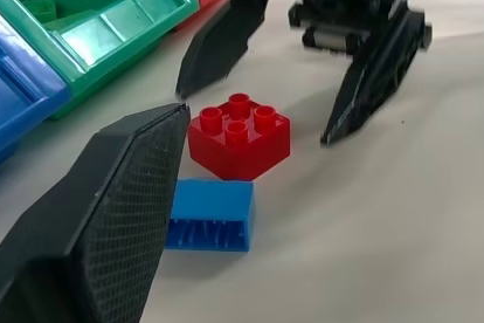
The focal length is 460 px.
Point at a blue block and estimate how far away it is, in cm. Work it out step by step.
Position in the image: (213, 210)
Opposite edges: (208, 249), (212, 180)
Span in the image = √((212 − 208)² + (249 − 180)²) = 69 px
Actual span ≈ 2.4 cm
Depth = focal length × actual span / span in the image = 460 × 2.4 / 69 = 16.0 cm
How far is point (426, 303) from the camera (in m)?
0.141
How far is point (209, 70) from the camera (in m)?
0.243
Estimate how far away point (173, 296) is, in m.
0.144
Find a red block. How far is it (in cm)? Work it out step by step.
Position in the image: (239, 138)
Opposite edges: (199, 163), (276, 113)
Span in the image = √((276 − 199)² + (163 − 113)²) = 92 px
Actual span ≈ 4.0 cm
Depth = focal length × actual span / span in the image = 460 × 4.0 / 92 = 20.0 cm
